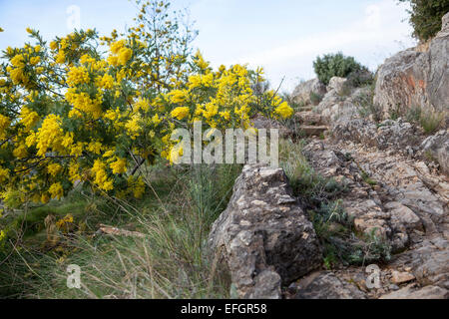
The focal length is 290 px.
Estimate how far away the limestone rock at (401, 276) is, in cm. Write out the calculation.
Edge pixels: (391, 277), (415, 278)
Real size: about 15.6 cm
Size in the image = sqrt((415 - 391)^2 + (278 - 277)^2) = 24 px
Distance = focal length * real size / size in the image = 290 * 15.6 / 24 = 188.5 cm
